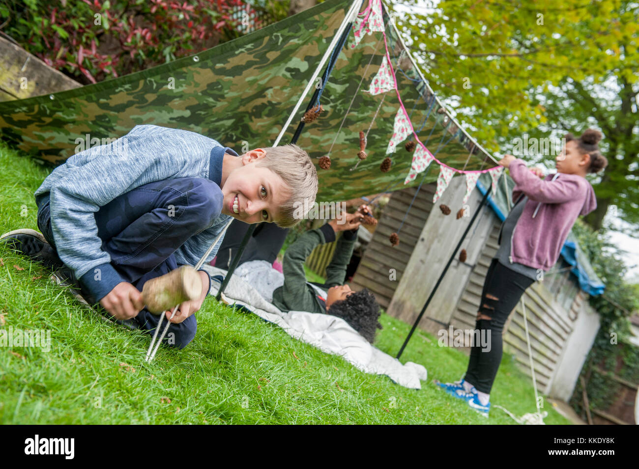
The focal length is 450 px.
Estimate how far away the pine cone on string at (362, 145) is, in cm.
318.8
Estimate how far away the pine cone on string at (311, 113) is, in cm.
262.3
